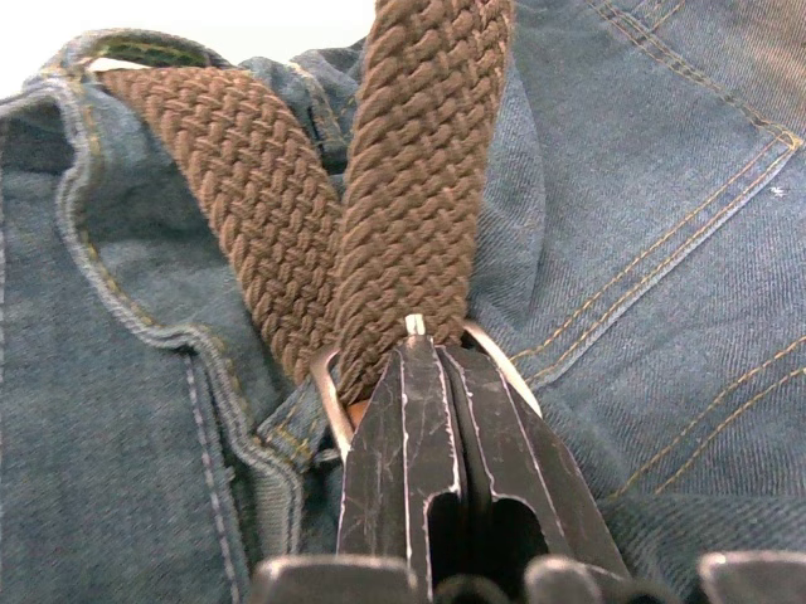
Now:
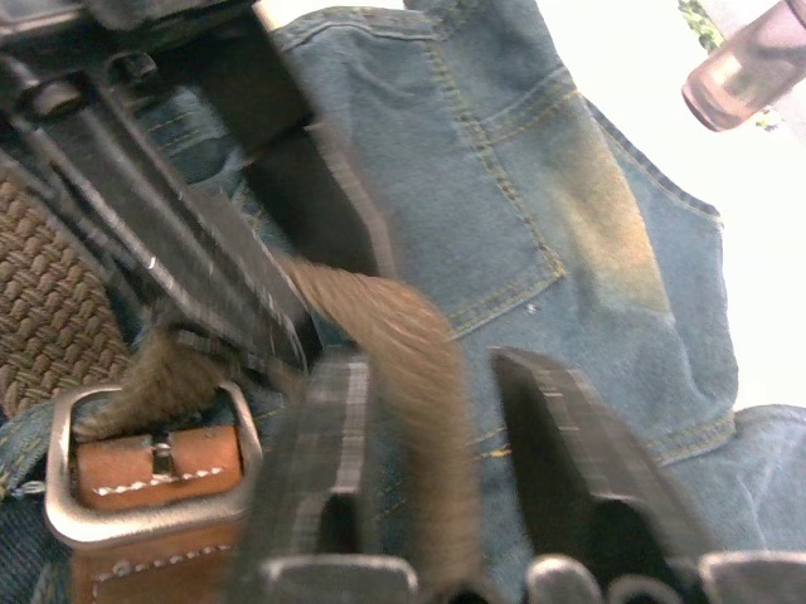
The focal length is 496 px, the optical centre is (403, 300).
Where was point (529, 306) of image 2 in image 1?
[773, 189]
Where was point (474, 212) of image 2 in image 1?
[660, 108]
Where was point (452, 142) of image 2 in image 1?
[607, 46]
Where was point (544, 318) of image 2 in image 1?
[802, 197]
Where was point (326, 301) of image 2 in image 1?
moved
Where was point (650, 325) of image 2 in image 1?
out of view
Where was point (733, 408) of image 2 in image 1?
out of view
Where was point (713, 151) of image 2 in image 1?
out of view
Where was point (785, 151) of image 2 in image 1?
out of view
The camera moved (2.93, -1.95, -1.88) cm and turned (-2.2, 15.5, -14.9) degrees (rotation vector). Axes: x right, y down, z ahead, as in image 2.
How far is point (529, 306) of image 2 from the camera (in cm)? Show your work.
Same point in image 1: (773, 189)
Lens distortion: small
With the camera's turn undone = (773, 189) rotated by (2.2, -15.5, 14.9) degrees = (613, 256)
Shift in x = 613 - 529 = 84 px
Pixels from centre = 613 - 403 = 210 px
Depth = (focal length * move right - pixels from centre * move ahead) / shift = (496 * 2.93 - 210 * (-1.88)) / 84 = (1453.28 - (-394.8)) / 84 = 1848.08 / 84 = 22.0 cm
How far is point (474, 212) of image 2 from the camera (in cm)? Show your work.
Same point in image 1: (660, 108)
Lens distortion: small
With the camera's turn undone = (660, 108) rotated by (2.2, -15.5, 14.9) degrees = (549, 157)
Shift in x = 549 - 474 = 75 px
Pixels from centre = 549 - 403 = 146 px
Depth = (focal length * move right - pixels from centre * move ahead) / shift = (496 * 2.93 - 146 * (-1.88)) / 75 = (1453.28 - (-274.48)) / 75 = 1727.76 / 75 = 23.0 cm
